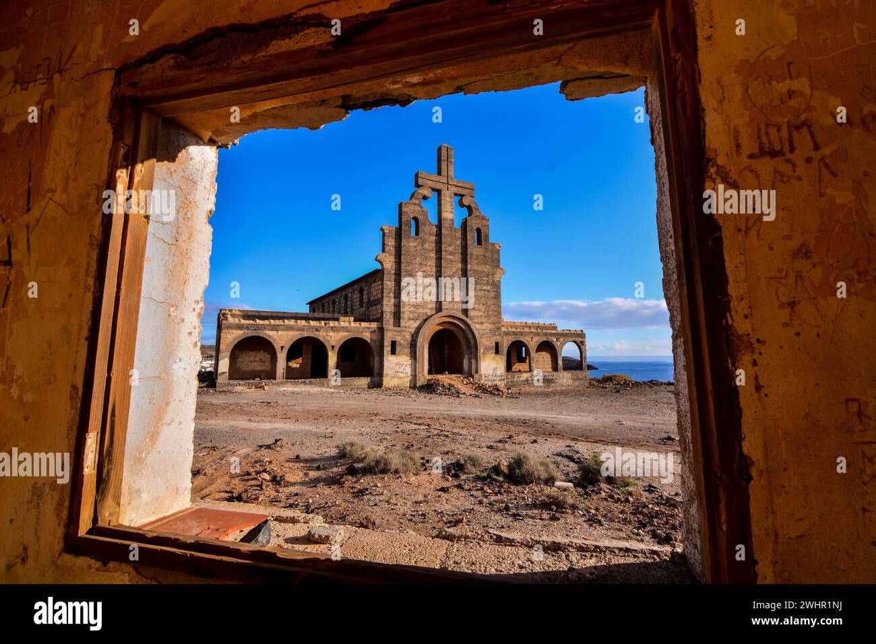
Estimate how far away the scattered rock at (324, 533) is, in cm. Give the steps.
Endpoints: (305, 534), (343, 534)
Real size ≈ 25.2 cm
Size in pixels = 343 - 305 = 38 px
Focal length ≈ 380 px
Distance = focal length * real size / size in pixels = 380 * 25.2 / 38 = 252.0 cm
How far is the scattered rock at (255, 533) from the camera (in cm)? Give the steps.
Endpoints: (240, 542), (270, 520)
Real size ≈ 21.7 cm
Size in pixels = sqrt((270 - 240)^2 + (542 - 520)^2) = 37 px
Distance = focal length * real size / size in pixels = 380 * 21.7 / 37 = 222.9 cm
